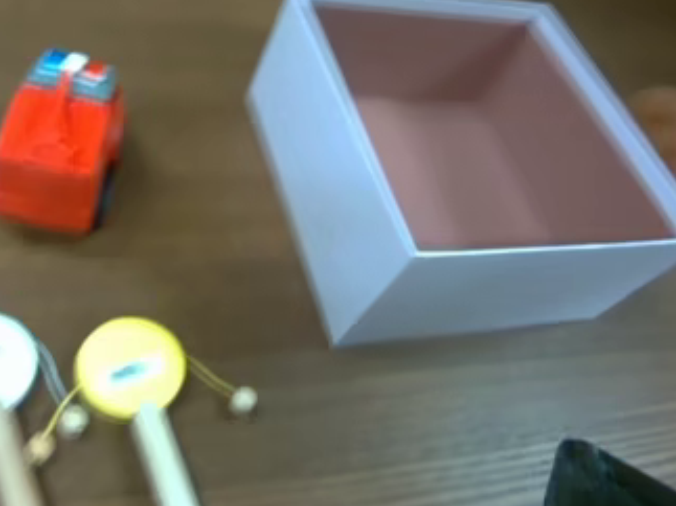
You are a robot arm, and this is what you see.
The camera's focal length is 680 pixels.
<question>Range to the point at (321, 291) in mm?</question>
<answer>380 mm</answer>
<question>For this image, is the camera closer to the point at (258, 481) or not, when compared with the point at (664, 323)? Write 1 for yes and 0 for no.</question>
<answer>1</answer>
<question>Which would the camera see as farther away: the point at (9, 141) or the point at (480, 36)?</question>
<answer>the point at (480, 36)</answer>
<question>Taking depth into account, what's the distance between the point at (21, 277) and the point at (664, 323) in mm?</question>
<answer>401 mm</answer>
